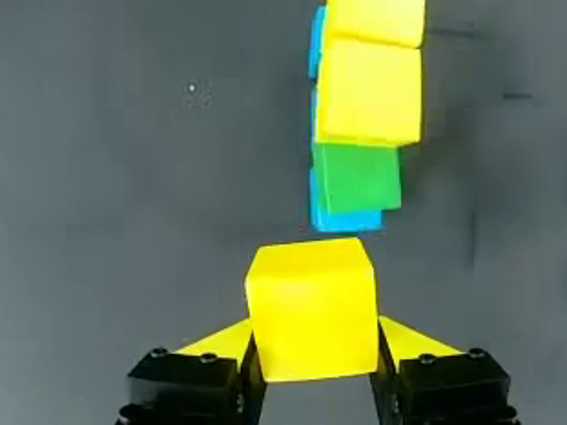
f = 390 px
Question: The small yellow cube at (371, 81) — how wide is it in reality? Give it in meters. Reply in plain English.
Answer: A gripper closing on the small yellow cube at (371, 81) needs an opening of about 0.033 meters.

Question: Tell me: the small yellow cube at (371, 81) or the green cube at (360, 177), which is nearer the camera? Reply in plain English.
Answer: Comparing the small yellow cube at (371, 81) and the green cube at (360, 177), the smaller distance from the camera belongs to the small yellow cube.

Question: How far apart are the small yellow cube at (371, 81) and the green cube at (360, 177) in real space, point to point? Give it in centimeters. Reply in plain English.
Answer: Measured in 3D, the distance from the small yellow cube at (371, 81) to the green cube at (360, 177) is 4.1 centimeters.

